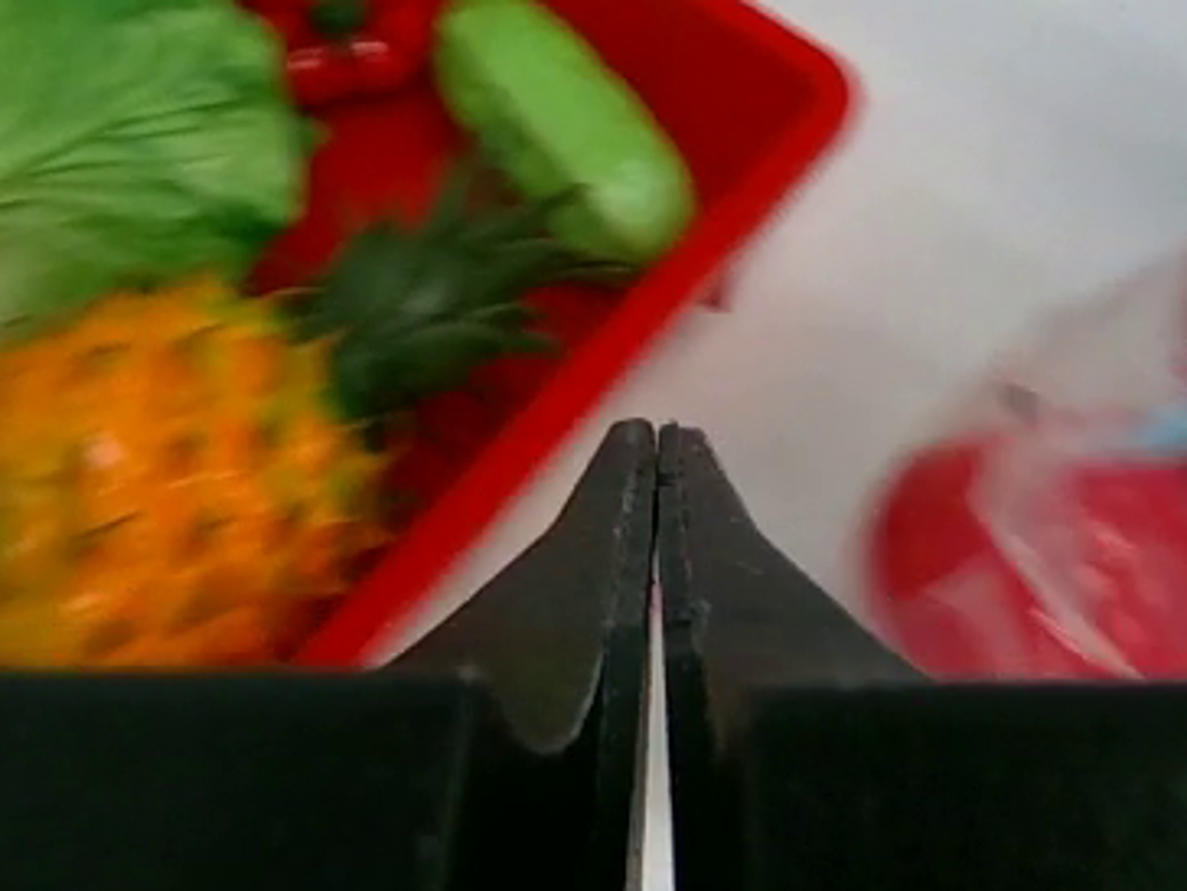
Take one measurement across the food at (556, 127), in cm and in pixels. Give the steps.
Real span ≈ 4.7 cm
Edges: (506, 172), (616, 75)
Span in pixels = sqrt((616 - 506)^2 + (172 - 75)^2) = 147 px
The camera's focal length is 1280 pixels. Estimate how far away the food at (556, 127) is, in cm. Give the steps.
Distance = focal length * real span / span in pixels = 1280 * 4.7 / 147 = 40.9 cm
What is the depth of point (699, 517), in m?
0.112
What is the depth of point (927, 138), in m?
0.478
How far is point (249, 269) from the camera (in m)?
0.400
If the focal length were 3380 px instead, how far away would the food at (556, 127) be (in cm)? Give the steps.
Distance = focal length * real span / span in pixels = 3380 * 4.7 / 147 = 108.1 cm
